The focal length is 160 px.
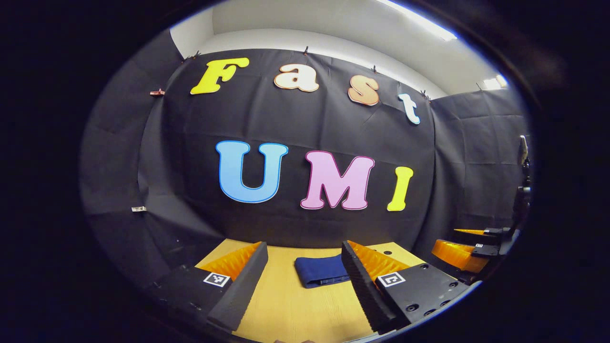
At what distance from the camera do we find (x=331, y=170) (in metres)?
0.731

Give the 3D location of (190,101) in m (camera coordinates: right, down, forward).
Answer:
(-0.690, -0.503, 0.628)

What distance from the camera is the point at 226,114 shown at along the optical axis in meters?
0.663

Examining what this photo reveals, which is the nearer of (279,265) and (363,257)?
(363,257)

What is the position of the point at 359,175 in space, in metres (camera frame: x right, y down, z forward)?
(0.280, 0.007, 0.751)

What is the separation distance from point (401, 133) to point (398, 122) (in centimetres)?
8.4

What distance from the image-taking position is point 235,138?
67.3 centimetres

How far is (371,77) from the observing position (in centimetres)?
77.2

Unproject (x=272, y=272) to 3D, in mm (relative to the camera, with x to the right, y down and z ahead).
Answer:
(-144, 503, 546)

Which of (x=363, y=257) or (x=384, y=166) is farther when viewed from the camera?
(x=384, y=166)

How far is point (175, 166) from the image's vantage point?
0.627 m

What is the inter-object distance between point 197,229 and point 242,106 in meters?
0.818

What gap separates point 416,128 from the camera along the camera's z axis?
80.8cm

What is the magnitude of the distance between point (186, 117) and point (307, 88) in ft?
2.389

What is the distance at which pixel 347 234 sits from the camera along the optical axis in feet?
2.604

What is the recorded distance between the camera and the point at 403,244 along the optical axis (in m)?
0.833

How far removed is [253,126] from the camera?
2.244 ft

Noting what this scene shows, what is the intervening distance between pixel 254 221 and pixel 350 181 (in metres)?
0.553

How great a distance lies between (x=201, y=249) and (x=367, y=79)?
5.330 feet

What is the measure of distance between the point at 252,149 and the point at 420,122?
3.737 ft
